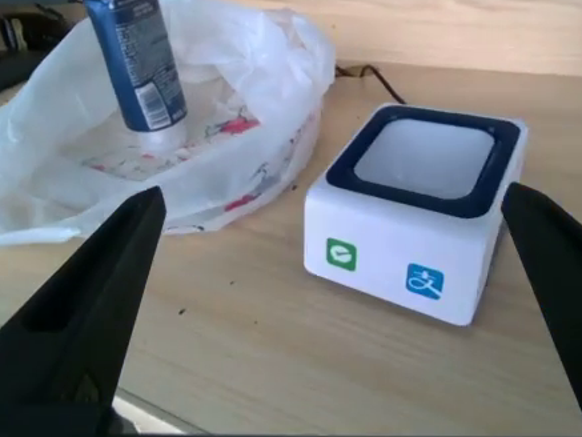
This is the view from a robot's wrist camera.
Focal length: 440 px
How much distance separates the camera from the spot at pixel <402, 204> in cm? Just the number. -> 21.5
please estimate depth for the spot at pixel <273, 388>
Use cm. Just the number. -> 21.0
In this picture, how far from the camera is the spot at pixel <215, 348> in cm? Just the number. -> 23.2
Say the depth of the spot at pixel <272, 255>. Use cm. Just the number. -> 28.4
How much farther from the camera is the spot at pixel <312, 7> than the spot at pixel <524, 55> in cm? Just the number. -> 8.9
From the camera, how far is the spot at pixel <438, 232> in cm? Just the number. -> 20.1
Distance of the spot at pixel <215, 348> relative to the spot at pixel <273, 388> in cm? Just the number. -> 4.1
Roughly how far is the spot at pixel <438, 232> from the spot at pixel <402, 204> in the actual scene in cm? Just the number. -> 2.3
